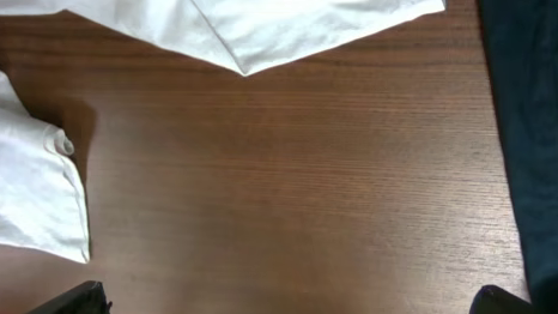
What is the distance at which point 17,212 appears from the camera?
0.341 meters

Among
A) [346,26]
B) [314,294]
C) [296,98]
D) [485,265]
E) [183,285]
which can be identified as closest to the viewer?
[346,26]

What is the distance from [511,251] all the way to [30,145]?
366 mm

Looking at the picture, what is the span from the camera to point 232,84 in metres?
0.254

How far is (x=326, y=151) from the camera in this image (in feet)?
0.851

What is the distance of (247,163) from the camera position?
0.275 meters

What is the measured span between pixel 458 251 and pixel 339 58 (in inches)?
6.25

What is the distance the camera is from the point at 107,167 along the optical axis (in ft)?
0.991

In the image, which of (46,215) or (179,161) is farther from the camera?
(46,215)

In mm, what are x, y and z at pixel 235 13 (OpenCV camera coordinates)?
(-26, -87, 237)

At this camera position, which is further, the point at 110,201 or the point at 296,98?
the point at 110,201

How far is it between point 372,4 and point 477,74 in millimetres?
73

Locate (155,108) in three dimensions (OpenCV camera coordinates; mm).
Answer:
(-86, -34, 273)

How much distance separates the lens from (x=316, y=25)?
229 mm

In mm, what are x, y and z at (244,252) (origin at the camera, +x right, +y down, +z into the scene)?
(-27, 76, 308)

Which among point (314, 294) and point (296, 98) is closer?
point (296, 98)

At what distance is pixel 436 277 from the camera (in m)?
0.282

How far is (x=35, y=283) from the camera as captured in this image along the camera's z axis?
0.375 metres

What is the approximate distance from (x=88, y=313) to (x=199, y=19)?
7.74 inches

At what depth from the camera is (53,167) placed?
1.024ft

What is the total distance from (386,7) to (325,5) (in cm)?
3.5

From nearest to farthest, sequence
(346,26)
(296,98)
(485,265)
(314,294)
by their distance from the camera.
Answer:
(346,26) < (296,98) < (485,265) < (314,294)

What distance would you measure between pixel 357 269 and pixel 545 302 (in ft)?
0.430
